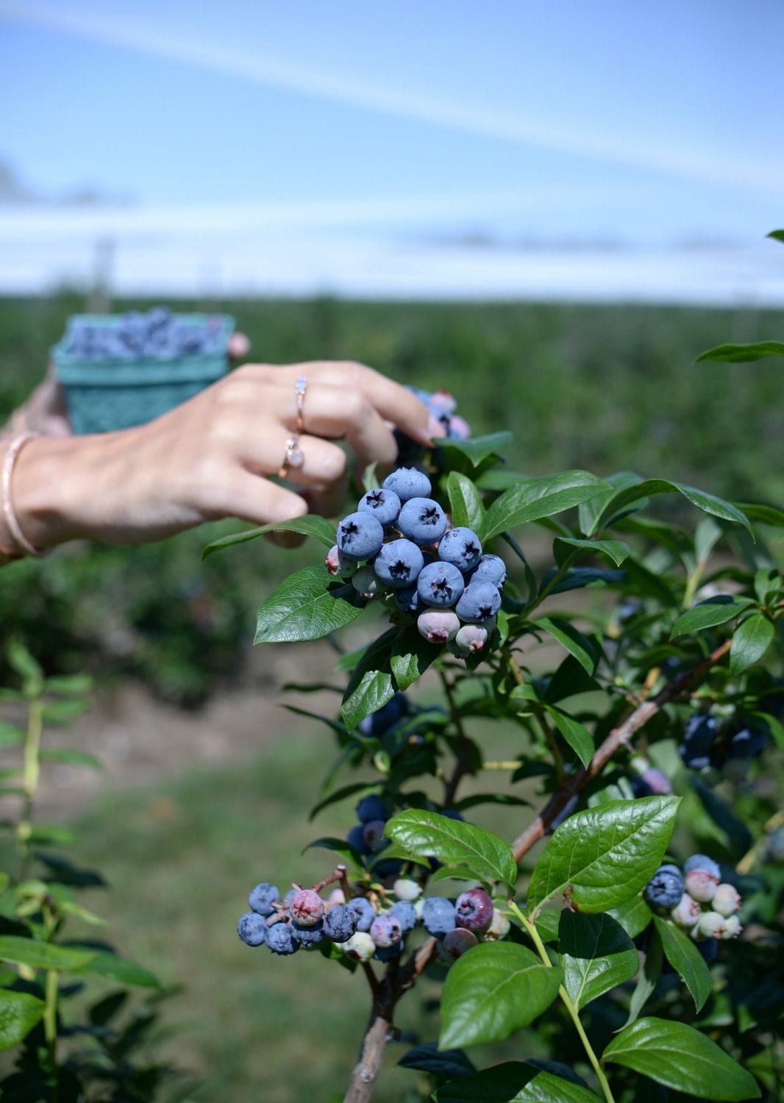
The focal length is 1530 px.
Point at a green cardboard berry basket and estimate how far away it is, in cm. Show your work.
Position in the image: (134, 377)
Edges: (65, 393), (226, 355)
Apparent size = √((226 − 65)² + (393 − 355)²) = 165 px
Real size ≈ 11.7 cm
Distance from the camera = focal length × real size ÷ apparent size = 1530 × 11.7 ÷ 165 = 108.5 cm
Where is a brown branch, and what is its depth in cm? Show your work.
Position in the image: (611, 750)
Edges: (512, 847), (728, 640)
Apparent size = √((728 − 512)² + (847 − 640)²) = 299 px
Real size ≈ 11.9 cm
Distance from the camera = focal length × real size ÷ apparent size = 1530 × 11.9 ÷ 299 = 60.9 cm
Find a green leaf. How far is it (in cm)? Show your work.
Position in the image: (668, 487)
Edges: (609, 501), (748, 518)
Apparent size = √((748 − 609)² + (518 − 501)²) = 140 px
Real size ≈ 5.2 cm
Distance from the camera = focal length × real size ÷ apparent size = 1530 × 5.2 ÷ 140 = 56.8 cm
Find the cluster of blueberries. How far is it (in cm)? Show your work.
Position in the image: (370, 920)
Edges: (240, 920), (508, 922)
Apparent size = √((508 − 240)² + (922 − 920)²) = 268 px
Real size ≈ 9.9 cm
Distance from the camera = focal length × real size ÷ apparent size = 1530 × 9.9 ÷ 268 = 56.5 cm
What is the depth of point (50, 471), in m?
0.844
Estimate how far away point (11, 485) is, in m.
0.853
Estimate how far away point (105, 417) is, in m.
1.104
